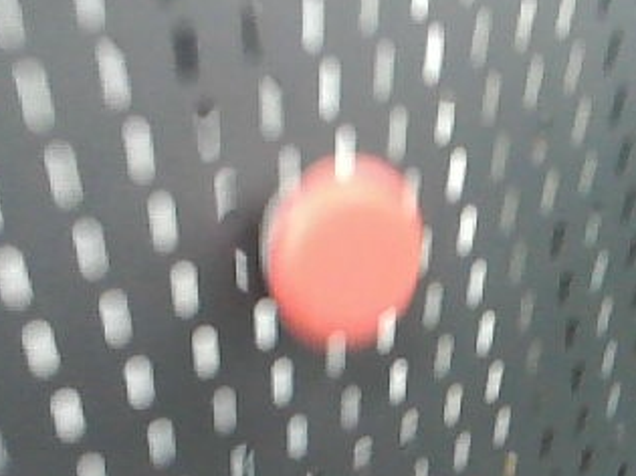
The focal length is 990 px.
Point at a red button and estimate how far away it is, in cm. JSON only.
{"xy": [342, 249], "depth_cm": 21.6}
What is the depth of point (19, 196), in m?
0.19
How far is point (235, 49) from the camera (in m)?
0.21
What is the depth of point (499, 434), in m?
0.30
